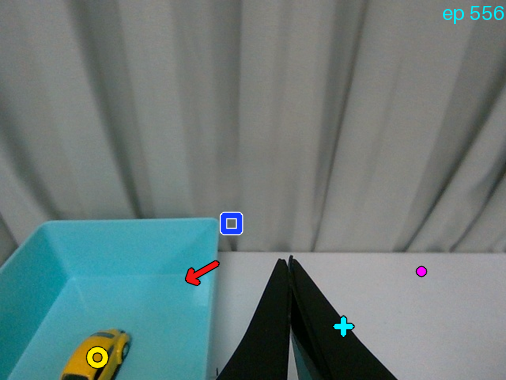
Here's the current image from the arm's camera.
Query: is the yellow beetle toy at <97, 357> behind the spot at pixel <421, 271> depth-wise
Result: no
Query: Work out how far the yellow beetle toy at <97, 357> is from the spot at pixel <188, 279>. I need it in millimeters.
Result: 163
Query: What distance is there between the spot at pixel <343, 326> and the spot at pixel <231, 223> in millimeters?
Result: 426
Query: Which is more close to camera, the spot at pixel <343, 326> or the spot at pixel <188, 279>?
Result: spot at pixel <343, 326>
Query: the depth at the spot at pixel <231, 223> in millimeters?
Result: 492
